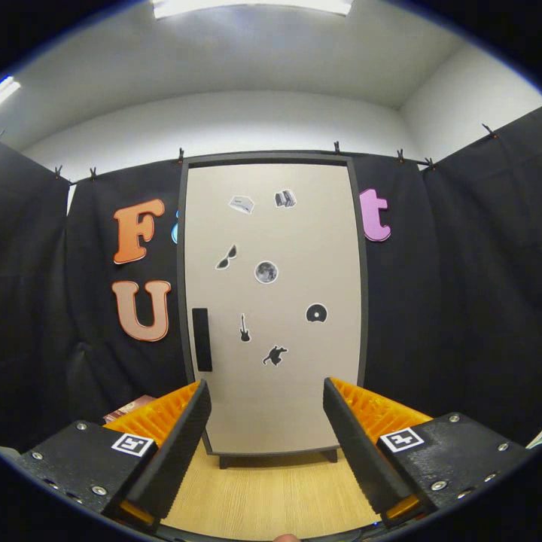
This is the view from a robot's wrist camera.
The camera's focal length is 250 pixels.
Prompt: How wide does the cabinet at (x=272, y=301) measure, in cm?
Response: Somewhere near 35.8 cm.

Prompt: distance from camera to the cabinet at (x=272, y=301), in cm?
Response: It's about 46.4 cm away.

